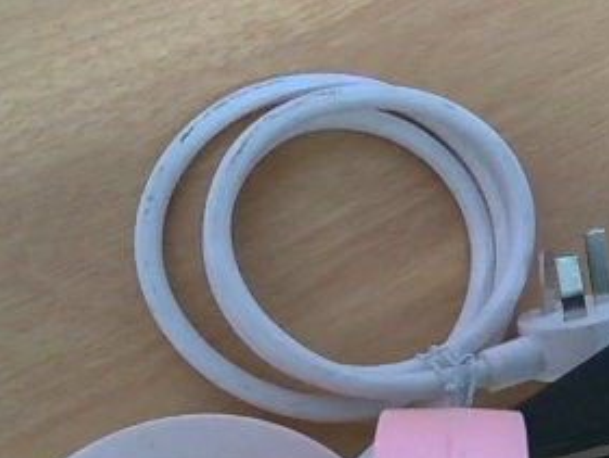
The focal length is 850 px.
The offset in depth of the spot at pixel (92, 31) relative to the spot at pixel (584, 433) is 5 inches.
The camera depth at the spot at pixel (37, 29) is 10 inches.
Along the camera's viewing axis, the spot at pixel (588, 396) is 5 inches out.
The spot at pixel (154, 79) and the spot at pixel (37, 450) are 4 inches apart.
The distance between the lens and the spot at pixel (37, 450) is 9 inches.
